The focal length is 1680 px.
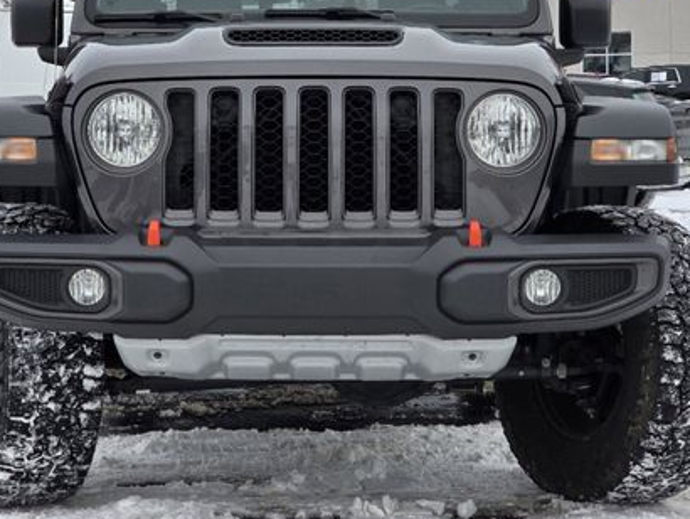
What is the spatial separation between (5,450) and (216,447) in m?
1.54

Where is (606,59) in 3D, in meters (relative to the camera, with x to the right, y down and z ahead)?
(9.14, -6.97, 58.84)

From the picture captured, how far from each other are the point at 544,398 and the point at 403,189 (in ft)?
4.17

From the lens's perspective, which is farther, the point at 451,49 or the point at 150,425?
the point at 150,425

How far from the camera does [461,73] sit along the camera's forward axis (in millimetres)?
4777

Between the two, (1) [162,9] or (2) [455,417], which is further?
(2) [455,417]

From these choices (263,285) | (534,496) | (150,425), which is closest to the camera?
(263,285)

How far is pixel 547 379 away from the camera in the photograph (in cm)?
521

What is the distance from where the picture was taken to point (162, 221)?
4.79 meters

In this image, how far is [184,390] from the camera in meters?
5.28

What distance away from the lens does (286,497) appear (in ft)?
17.8

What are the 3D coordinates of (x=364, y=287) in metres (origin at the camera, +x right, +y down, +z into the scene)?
(0.05, 0.08, 4.59)

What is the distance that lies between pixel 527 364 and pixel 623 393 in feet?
0.99

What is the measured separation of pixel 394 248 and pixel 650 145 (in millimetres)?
926

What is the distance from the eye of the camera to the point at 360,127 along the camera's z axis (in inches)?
187

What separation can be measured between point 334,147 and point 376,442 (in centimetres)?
203

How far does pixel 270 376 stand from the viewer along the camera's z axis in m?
4.75

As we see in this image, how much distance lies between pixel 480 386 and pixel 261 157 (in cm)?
149

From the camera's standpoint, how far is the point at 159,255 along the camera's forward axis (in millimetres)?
4625

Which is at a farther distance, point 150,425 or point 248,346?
point 150,425

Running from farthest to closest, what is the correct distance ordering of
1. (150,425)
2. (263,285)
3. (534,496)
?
(150,425), (534,496), (263,285)

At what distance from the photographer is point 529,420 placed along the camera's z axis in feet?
19.0

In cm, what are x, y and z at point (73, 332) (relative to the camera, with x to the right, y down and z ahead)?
(-78, 21, 484)
